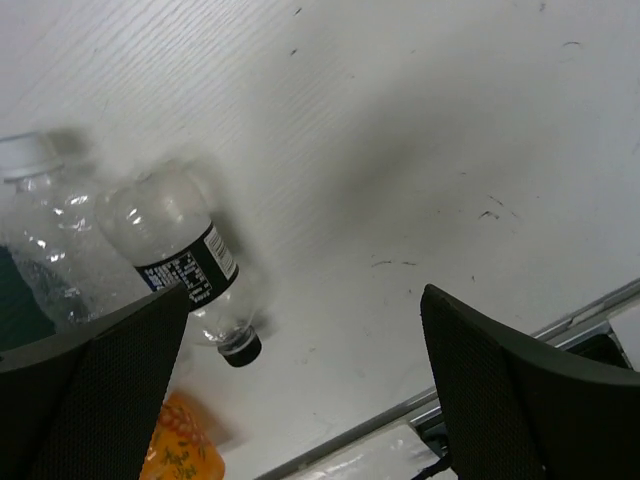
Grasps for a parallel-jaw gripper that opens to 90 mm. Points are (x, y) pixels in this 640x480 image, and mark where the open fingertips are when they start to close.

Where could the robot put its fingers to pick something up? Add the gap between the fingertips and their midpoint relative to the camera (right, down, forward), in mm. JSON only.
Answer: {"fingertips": [[182, 282], [247, 251]], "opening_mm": 55, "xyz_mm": [-74, 15, 274]}

